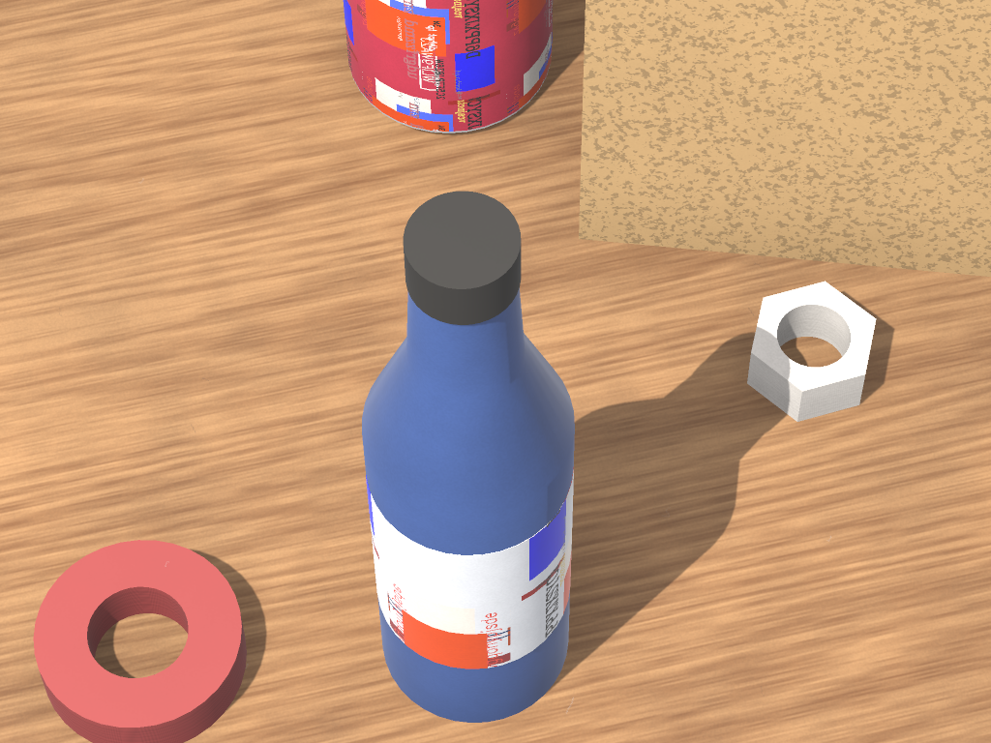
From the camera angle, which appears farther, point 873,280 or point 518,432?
point 873,280

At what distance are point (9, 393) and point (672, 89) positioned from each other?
248 mm

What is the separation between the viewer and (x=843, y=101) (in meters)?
0.927

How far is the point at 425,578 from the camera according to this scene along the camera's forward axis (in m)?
0.837

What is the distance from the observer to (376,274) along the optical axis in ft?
3.298

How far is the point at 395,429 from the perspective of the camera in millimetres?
793

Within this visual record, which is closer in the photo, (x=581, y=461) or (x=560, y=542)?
(x=560, y=542)

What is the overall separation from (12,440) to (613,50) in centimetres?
24.2

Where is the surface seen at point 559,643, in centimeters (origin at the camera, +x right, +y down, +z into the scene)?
(2.0, 8.5, 90.7)

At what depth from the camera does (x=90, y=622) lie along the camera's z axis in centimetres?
91.8

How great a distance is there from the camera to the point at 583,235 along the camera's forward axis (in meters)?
1.010

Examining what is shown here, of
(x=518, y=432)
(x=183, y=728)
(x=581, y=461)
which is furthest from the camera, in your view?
(x=581, y=461)

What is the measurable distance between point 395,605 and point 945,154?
23.8cm

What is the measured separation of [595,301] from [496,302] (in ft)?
0.864

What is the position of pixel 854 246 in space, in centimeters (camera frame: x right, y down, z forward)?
(12.3, -4.3, 99.6)

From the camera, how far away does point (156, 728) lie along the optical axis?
0.900m

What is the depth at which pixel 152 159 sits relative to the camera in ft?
3.384

